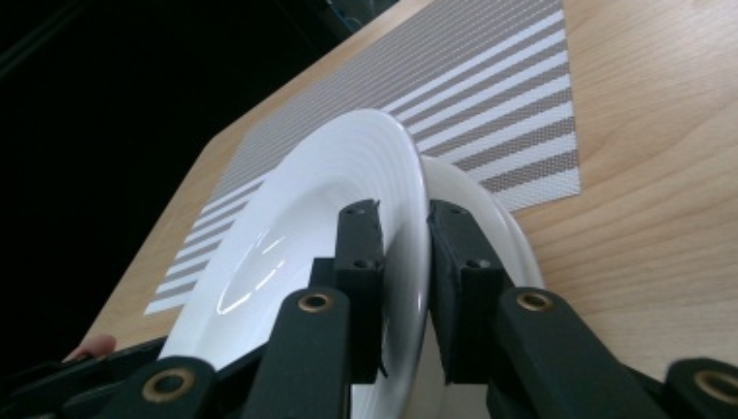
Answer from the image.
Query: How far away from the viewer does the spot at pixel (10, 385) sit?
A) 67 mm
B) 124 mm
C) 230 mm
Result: C
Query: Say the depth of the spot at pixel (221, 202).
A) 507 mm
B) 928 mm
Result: A
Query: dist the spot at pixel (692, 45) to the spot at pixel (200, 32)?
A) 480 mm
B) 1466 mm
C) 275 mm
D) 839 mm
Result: B
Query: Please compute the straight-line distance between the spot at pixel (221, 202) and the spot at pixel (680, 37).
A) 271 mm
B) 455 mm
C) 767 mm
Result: B
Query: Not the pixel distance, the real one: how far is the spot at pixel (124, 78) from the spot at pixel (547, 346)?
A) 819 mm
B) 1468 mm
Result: B
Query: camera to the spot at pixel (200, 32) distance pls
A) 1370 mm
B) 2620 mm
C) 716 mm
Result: A
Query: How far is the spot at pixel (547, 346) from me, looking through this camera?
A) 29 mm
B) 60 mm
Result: B
